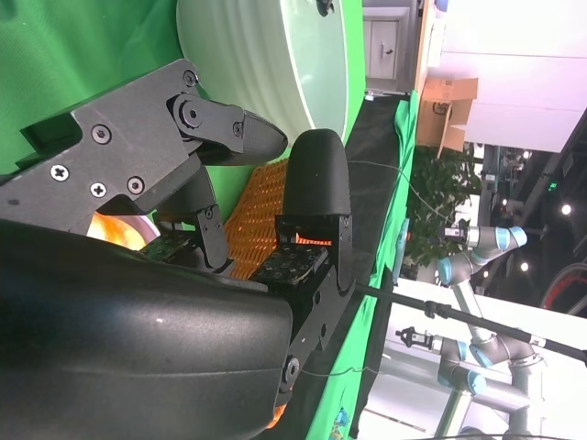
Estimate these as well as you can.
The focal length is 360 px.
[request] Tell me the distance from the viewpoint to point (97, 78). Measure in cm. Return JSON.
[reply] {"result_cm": 20.7}
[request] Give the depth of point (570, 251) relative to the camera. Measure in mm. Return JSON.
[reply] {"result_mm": 4886}
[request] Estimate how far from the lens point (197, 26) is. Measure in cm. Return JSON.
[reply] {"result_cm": 24.0}
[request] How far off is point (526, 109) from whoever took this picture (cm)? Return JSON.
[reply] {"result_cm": 233.5}
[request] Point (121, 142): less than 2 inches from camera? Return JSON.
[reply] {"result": false}
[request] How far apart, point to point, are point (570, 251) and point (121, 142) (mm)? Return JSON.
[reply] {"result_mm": 6148}
